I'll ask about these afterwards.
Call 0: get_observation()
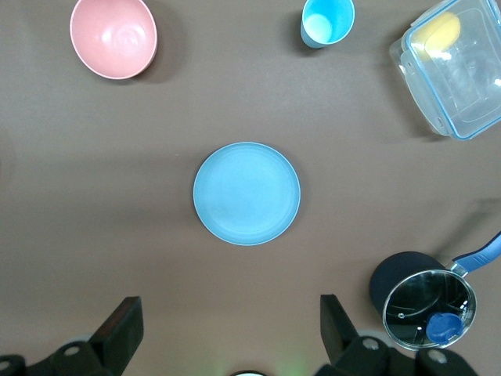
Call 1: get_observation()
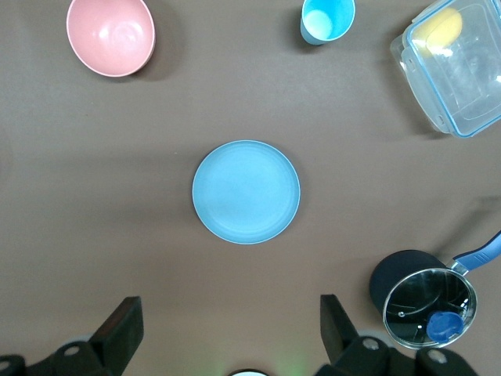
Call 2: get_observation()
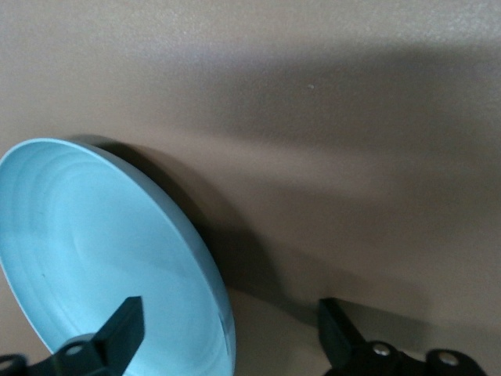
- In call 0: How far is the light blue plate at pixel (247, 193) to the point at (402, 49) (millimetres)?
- 360 millimeters
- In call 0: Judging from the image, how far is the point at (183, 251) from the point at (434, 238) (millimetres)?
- 507 millimeters
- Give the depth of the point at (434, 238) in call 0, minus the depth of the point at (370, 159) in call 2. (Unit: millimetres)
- 494 millimeters
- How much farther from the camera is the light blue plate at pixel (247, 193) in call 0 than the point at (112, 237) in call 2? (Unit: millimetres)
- 395 millimeters
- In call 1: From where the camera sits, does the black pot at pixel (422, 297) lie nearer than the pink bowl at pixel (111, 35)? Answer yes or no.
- no
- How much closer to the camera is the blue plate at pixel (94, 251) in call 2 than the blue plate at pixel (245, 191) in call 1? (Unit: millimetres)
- 373 millimeters
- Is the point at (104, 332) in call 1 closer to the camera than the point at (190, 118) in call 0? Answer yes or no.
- yes
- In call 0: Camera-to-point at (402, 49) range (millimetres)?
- 487 millimeters
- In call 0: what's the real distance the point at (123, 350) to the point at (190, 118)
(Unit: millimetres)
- 479 millimeters
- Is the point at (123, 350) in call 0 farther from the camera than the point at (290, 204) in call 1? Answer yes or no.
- no
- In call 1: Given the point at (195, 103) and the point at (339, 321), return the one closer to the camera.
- the point at (339, 321)
